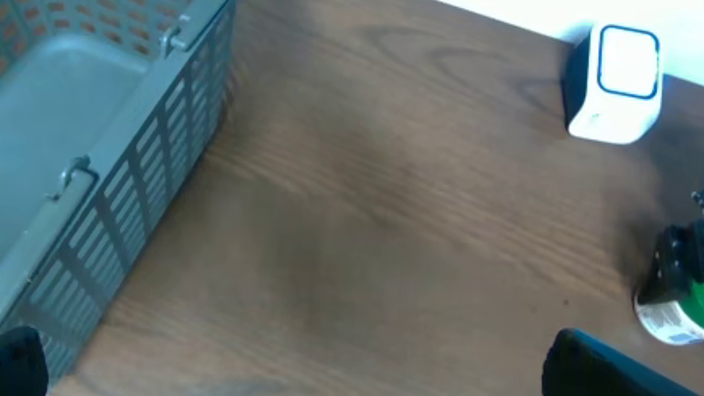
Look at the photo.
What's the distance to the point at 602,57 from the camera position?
0.633 m.
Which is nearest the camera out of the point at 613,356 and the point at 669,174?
The point at 613,356.
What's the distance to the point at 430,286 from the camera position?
0.554 m.
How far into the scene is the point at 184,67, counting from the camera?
0.290 m.
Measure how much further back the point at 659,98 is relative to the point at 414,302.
0.095 m.
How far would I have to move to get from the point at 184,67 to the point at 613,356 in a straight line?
0.263 m.
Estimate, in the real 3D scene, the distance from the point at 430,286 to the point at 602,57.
0.336 m.
